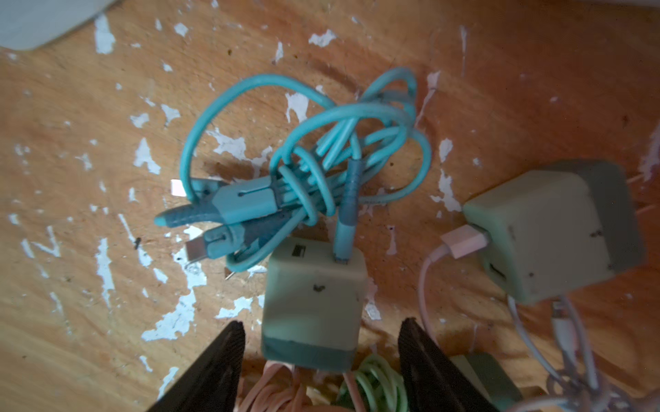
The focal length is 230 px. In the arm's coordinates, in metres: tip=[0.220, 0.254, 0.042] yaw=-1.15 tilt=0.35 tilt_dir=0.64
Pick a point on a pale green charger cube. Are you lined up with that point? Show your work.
Pale green charger cube: pixel (314, 299)
Where the gripper would land: (319, 330)
Offset right in the picture ≈ -0.003 m
Offset up in the picture ≈ 0.013 m
Picture right, in the arm's axes = (cos(yaw), sin(yaw)) = (cos(-1.15), sin(-1.15)) = (0.408, -0.913)
Picture up, in the arm's axes = (-sin(yaw), cos(yaw)) = (0.913, 0.408)
Move = offset right × picture right + offset up × picture up = -0.003 × (0.408, -0.913) + 0.013 × (0.913, 0.408) = (0.011, 0.008) m
Target = tip + move = (0.220, 0.254) + (0.011, 0.008) = (0.231, 0.262) m
Distance to move = √(0.011² + 0.008²) = 0.014 m
Lined up (within 0.02 m)? 0.014 < 0.02, so yes
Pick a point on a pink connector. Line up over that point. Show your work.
Pink connector: pixel (464, 242)
Where the gripper would land: (319, 330)
Offset right in the picture ≈ 0.059 m
Offset up in the picture ≈ 0.033 m
Picture right, in the arm's axes = (cos(yaw), sin(yaw)) = (cos(-1.15), sin(-1.15)) = (0.408, -0.913)
Picture up, in the arm's axes = (-sin(yaw), cos(yaw)) = (0.913, 0.408)
Move = offset right × picture right + offset up × picture up = 0.059 × (0.408, -0.913) + 0.033 × (0.913, 0.408) = (0.054, -0.040) m
Target = tip + move = (0.220, 0.254) + (0.054, -0.040) = (0.274, 0.214) m
Distance to move = √(0.054² + (-0.040)²) = 0.067 m
Lined up already (within 0.02 m)? 0.067 ≥ 0.02, so no
